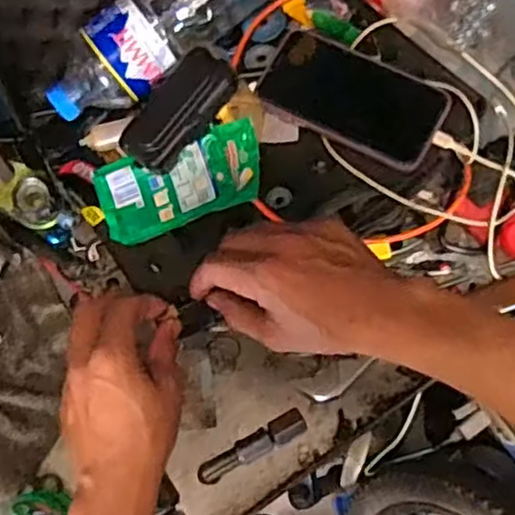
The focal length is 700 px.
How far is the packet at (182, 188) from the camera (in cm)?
58.3
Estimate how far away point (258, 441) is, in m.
0.56
